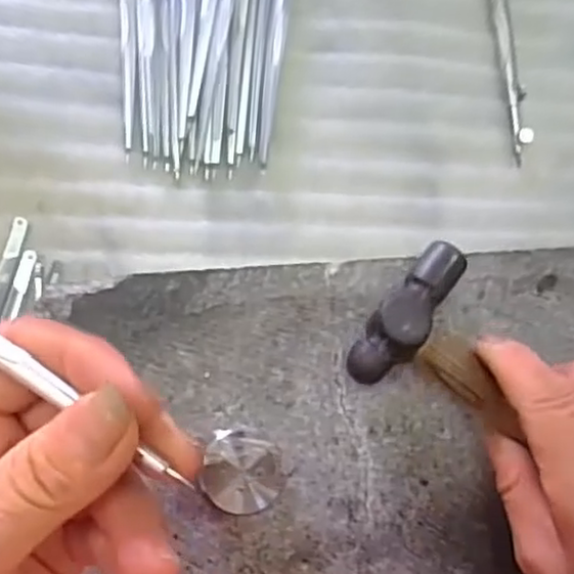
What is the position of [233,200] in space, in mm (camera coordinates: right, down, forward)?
(-28, -40, 359)

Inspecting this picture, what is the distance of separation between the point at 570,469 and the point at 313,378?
0.104 m

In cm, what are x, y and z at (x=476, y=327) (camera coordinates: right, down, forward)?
(8.2, 2.1, 32.3)

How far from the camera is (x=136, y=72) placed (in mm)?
354

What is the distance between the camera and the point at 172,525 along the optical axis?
0.277 m

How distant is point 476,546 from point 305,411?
101 millimetres

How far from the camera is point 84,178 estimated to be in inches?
13.50

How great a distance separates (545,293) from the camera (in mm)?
334

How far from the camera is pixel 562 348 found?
1.097 feet

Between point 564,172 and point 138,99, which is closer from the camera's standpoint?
point 138,99

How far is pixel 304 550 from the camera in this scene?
0.291m

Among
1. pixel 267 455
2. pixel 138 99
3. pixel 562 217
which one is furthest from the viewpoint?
pixel 562 217

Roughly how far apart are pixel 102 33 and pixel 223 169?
0.276 feet

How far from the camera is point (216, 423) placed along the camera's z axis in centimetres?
28.7

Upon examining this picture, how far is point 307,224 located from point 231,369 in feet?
0.338

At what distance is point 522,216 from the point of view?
39.7cm

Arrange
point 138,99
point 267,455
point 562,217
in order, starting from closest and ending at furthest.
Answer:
1. point 267,455
2. point 138,99
3. point 562,217

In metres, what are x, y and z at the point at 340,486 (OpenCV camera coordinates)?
(0.023, 0.087, 0.298)

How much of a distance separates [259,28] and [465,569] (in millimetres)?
272

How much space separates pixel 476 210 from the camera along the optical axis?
1.280ft

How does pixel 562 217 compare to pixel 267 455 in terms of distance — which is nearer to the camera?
pixel 267 455

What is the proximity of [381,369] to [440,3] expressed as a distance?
0.210 meters

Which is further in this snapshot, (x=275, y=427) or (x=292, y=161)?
(x=292, y=161)
